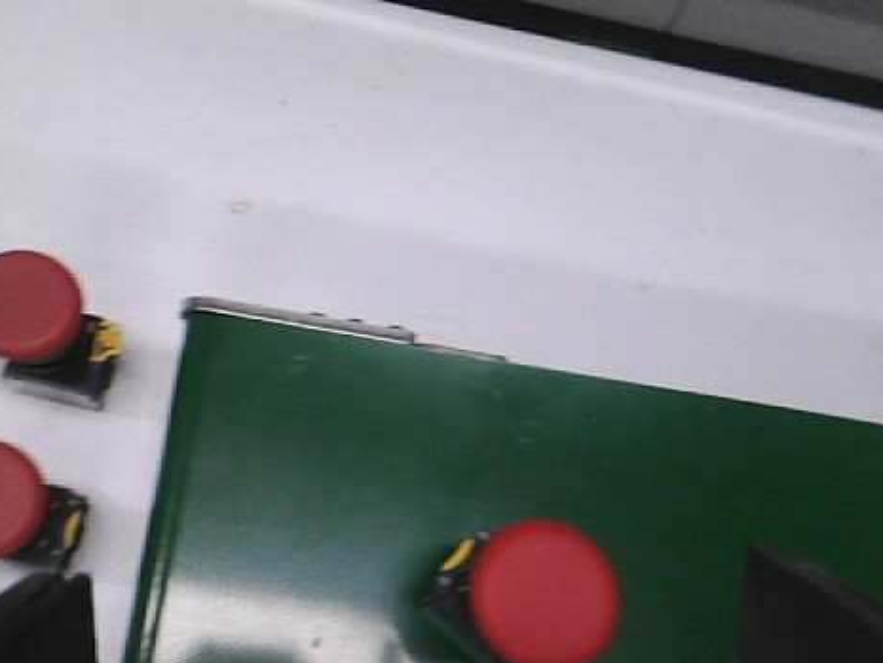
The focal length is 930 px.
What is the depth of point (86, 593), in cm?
9.8
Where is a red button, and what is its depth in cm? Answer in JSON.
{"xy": [547, 587], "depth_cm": 22.2}
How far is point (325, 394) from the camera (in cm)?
31.3
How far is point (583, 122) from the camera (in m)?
0.436
